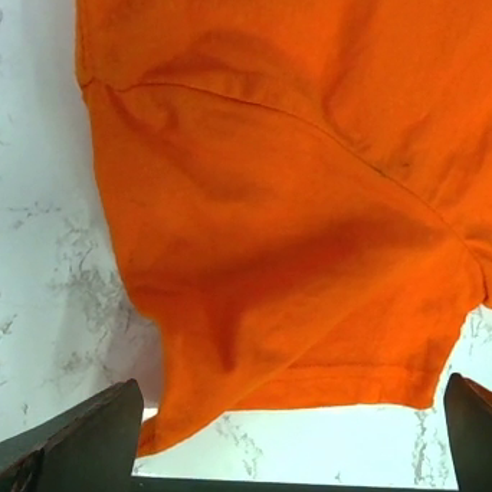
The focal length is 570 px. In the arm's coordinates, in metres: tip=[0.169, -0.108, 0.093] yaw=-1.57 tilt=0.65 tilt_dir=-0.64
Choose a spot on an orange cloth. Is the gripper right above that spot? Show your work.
Orange cloth: pixel (343, 163)
Where the gripper would land: (212, 309)
Error right in the picture ≈ 0.058 m
Error up in the picture ≈ 0.049 m
Picture right, in the arm's axes = (cos(yaw), sin(yaw)) = (cos(-1.57), sin(-1.57)) = (0.001, -1.000)
Picture up, in the arm's axes = (-sin(yaw), cos(yaw)) = (1.000, 0.001)
Move = error right × picture right + error up × picture up = 0.058 × (0.001, -1.000) + 0.049 × (1.000, 0.001) = (0.049, -0.058) m
New position = tip + move = (0.169, -0.108) + (0.049, -0.058) = (0.218, -0.166) m
Length of the move = √(0.049² + (-0.058)²) = 0.076 m
Lined up (within 0.02 m)? 0.076 ≥ 0.02, so no
